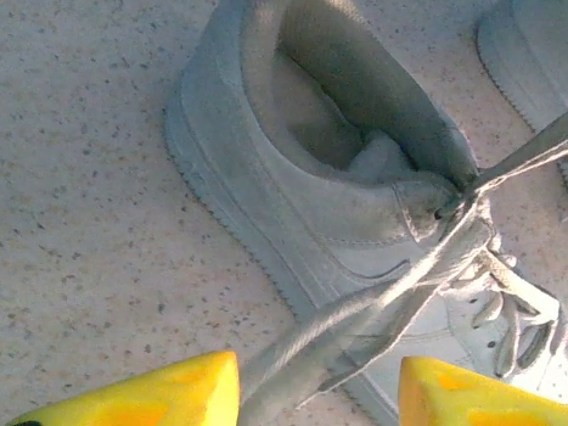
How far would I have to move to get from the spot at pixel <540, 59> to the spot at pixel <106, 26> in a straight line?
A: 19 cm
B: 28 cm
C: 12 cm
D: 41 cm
B: 28 cm

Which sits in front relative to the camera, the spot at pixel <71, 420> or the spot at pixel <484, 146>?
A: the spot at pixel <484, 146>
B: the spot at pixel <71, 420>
B: the spot at pixel <71, 420>

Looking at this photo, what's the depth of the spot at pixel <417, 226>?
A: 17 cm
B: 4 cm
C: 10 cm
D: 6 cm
A: 17 cm

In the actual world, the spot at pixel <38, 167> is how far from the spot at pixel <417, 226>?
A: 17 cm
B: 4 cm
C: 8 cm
A: 17 cm

